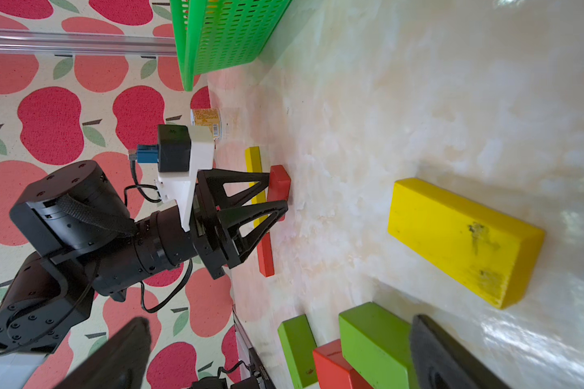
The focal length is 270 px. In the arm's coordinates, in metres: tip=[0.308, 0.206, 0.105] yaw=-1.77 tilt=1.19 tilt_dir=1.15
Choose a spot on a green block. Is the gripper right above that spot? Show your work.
Green block: pixel (373, 333)
Going straight down, the gripper lands at: (446, 277)
Error right in the picture ≈ -0.033 m
Error up in the picture ≈ -0.054 m
Picture right, in the arm's axes = (cos(yaw), sin(yaw)) = (cos(-1.77), sin(-1.77)) = (-0.198, -0.980)
Picture up, in the arm's axes = (-sin(yaw), cos(yaw)) = (0.980, -0.198)
Move = error right × picture right + error up × picture up = -0.033 × (-0.198, -0.980) + (-0.054) × (0.980, -0.198) = (-0.046, 0.043) m
New position = tip + move = (0.308, 0.206) + (-0.046, 0.043) = (0.262, 0.249) m
Length of the move = √((-0.046)² + 0.043²) = 0.063 m
Lined up (within 0.02 m)? 0.063 ≥ 0.02, so no
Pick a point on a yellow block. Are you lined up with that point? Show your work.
Yellow block: pixel (481, 245)
Going straight down, the gripper lands at: (446, 277)
Error right in the picture ≈ 0.012 m
Error up in the picture ≈ 0.021 m
Picture right, in the arm's axes = (cos(yaw), sin(yaw)) = (cos(-1.77), sin(-1.77)) = (-0.198, -0.980)
Picture up, in the arm's axes = (-sin(yaw), cos(yaw)) = (0.980, -0.198)
Move = error right × picture right + error up × picture up = 0.012 × (-0.198, -0.980) + 0.021 × (0.980, -0.198) = (0.018, -0.016) m
New position = tip + move = (0.308, 0.206) + (0.018, -0.016) = (0.326, 0.190) m
Length of the move = √(0.018² + (-0.016)²) = 0.024 m
Lined up (within 0.02 m)? 0.024 ≥ 0.02, so no
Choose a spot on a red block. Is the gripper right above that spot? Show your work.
Red block: pixel (340, 381)
Going straight down, the gripper lands at: (446, 277)
Error right in the picture ≈ -0.055 m
Error up in the picture ≈ -0.110 m
Picture right, in the arm's axes = (cos(yaw), sin(yaw)) = (cos(-1.77), sin(-1.77)) = (-0.198, -0.980)
Picture up, in the arm's axes = (-sin(yaw), cos(yaw)) = (0.980, -0.198)
Move = error right × picture right + error up × picture up = -0.055 × (-0.198, -0.980) + (-0.110) × (0.980, -0.198) = (-0.097, 0.076) m
New position = tip + move = (0.308, 0.206) + (-0.097, 0.076) = (0.211, 0.282) m
Length of the move = √((-0.097)² + 0.076²) = 0.123 m
Lined up (within 0.02 m)? 0.123 ≥ 0.02, so no
